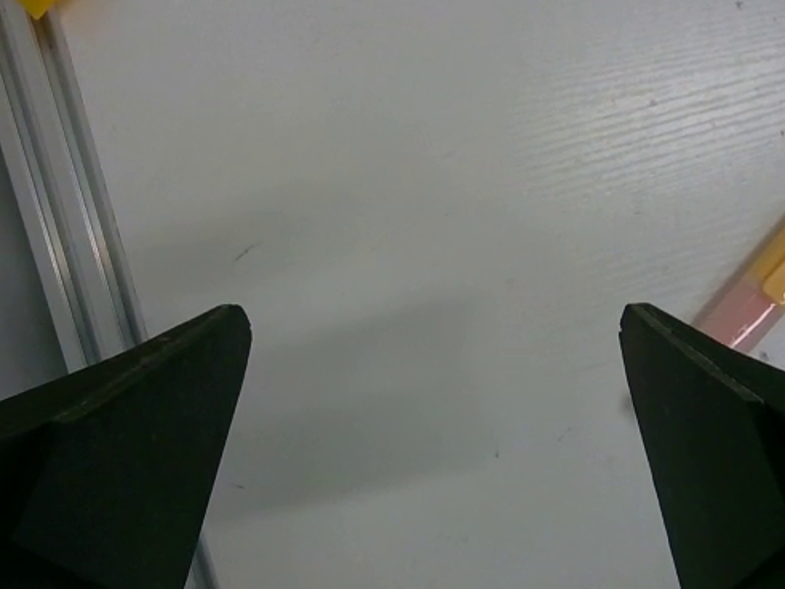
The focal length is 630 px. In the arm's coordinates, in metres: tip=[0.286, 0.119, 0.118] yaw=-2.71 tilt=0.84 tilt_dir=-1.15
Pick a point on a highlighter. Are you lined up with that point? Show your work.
Highlighter: pixel (737, 317)
Going straight down, the gripper lands at: (442, 276)
Gap right in the picture ≈ 0.125 m
Gap up in the picture ≈ -0.019 m
Picture right, in the arm's axes = (cos(yaw), sin(yaw)) = (cos(-2.71), sin(-2.71)) = (-0.908, -0.418)
Picture up, in the arm's axes = (-sin(yaw), cos(yaw)) = (0.418, -0.908)
Move = gap right × picture right + gap up × picture up = 0.125 × (-0.908, -0.418) + (-0.019) × (0.418, -0.908) = (-0.121, -0.035) m
New position = tip + move = (0.286, 0.119) + (-0.121, -0.035) = (0.165, 0.084) m
Length of the move = √((-0.121)² + (-0.035)²) = 0.126 m
Lined up (within 0.02 m)? 0.126 ≥ 0.02, so no
